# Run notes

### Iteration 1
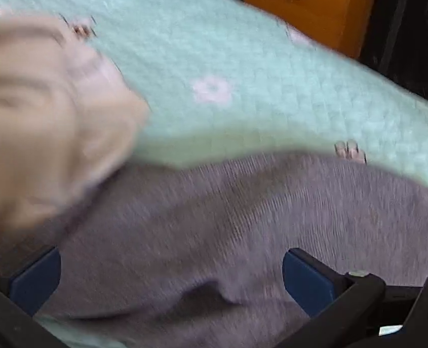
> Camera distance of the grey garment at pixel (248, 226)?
About 206 millimeters.
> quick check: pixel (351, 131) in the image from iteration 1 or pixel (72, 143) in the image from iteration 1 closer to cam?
Pixel (72, 143) in the image from iteration 1.

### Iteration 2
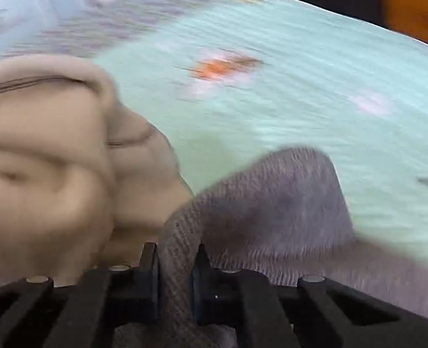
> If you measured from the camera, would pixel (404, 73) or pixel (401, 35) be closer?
Pixel (404, 73).
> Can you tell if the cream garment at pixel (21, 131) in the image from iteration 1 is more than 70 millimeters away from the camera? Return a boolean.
True
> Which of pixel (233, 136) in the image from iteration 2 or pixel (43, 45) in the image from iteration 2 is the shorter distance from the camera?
Pixel (233, 136) in the image from iteration 2.
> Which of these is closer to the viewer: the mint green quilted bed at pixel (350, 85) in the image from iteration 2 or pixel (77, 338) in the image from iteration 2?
Pixel (77, 338) in the image from iteration 2.
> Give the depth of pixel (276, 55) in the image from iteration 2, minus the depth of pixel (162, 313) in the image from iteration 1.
358 millimeters.
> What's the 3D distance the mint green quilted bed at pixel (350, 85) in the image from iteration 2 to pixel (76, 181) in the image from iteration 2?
About 384 millimeters.
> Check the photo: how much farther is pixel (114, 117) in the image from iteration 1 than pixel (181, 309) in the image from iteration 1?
About 40 millimeters.
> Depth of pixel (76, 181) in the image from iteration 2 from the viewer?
About 141 millimeters.
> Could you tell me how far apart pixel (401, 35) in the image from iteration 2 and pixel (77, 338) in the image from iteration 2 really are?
About 588 millimeters.
